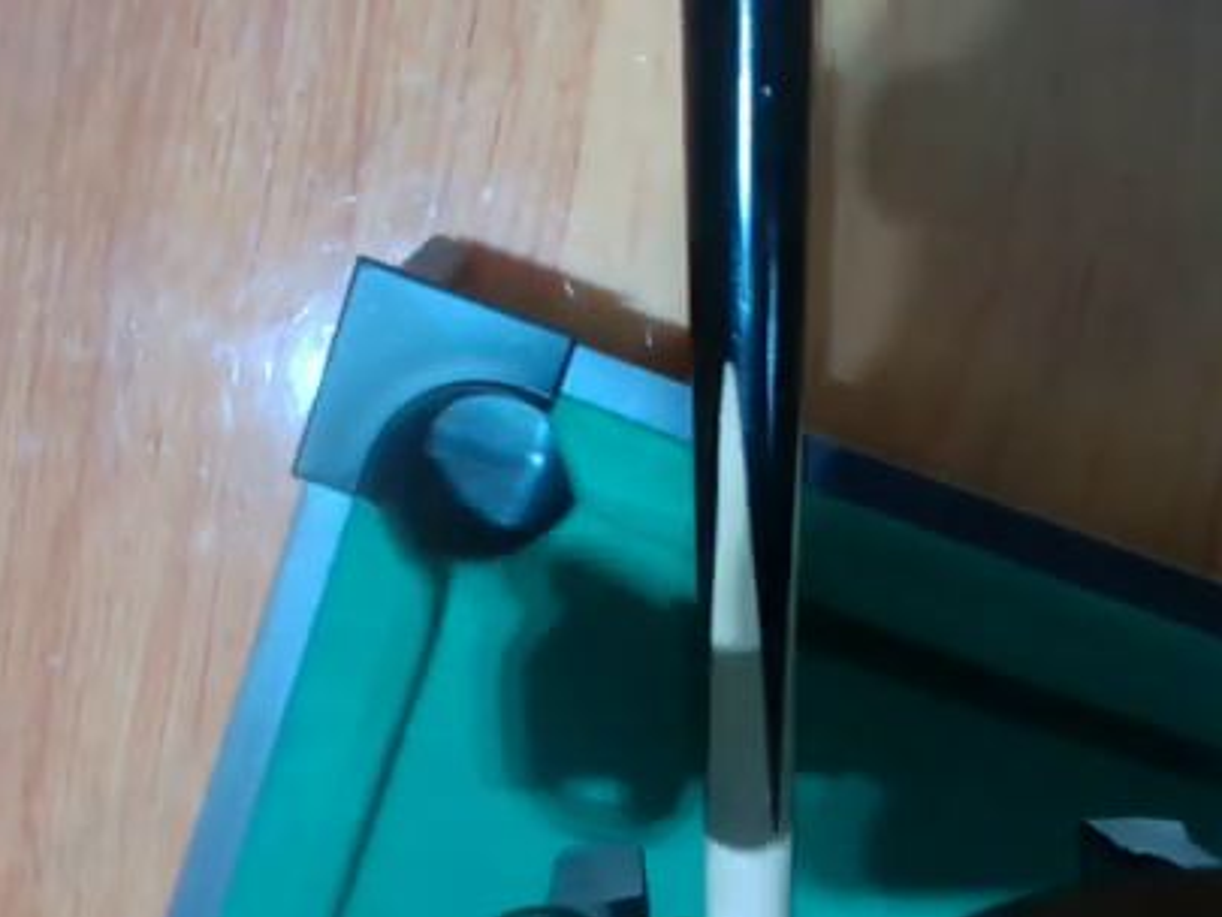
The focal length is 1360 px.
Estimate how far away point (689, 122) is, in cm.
21.2
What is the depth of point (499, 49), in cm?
29.0
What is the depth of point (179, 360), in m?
0.301
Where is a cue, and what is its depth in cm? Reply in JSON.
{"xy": [755, 577], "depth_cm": 22.6}
